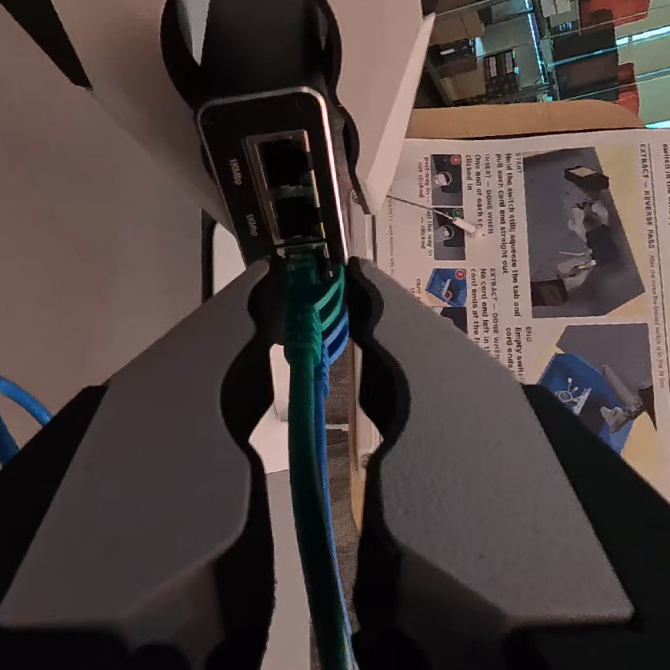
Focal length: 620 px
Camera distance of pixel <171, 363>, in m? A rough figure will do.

about 0.10 m

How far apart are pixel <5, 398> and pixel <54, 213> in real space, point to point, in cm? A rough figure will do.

about 11 cm

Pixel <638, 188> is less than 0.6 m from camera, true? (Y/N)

Y

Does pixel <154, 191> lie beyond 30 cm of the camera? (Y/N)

Y

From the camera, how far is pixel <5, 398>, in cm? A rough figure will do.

about 33 cm

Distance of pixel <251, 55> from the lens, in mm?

about 135 mm

